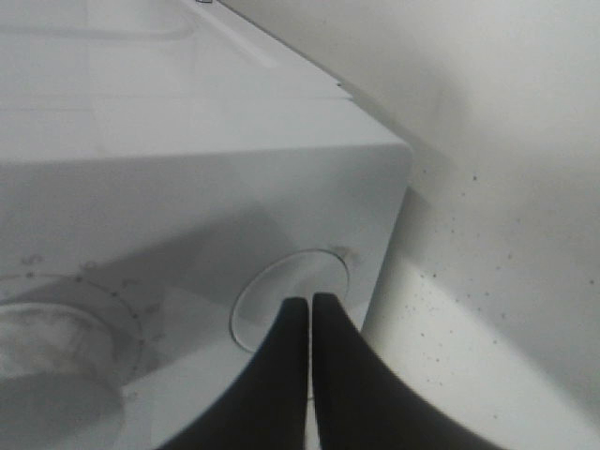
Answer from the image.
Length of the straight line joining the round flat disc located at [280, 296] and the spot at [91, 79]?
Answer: 6.6 centimetres.
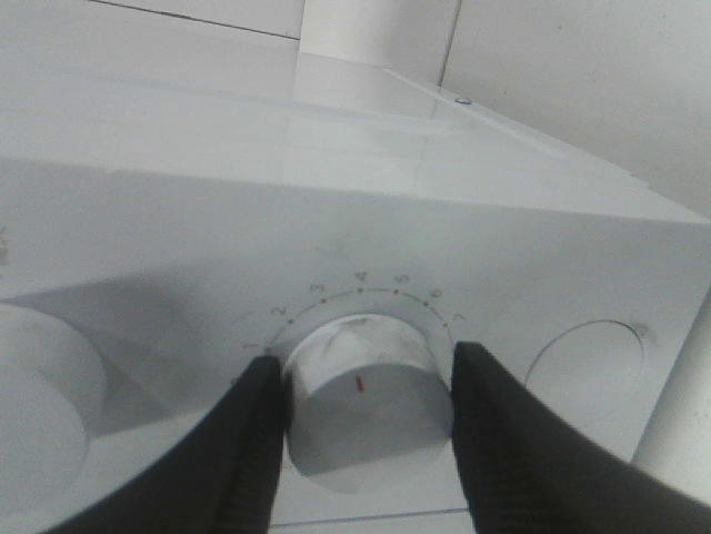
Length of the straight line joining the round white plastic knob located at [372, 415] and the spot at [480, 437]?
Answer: 2.4 centimetres.
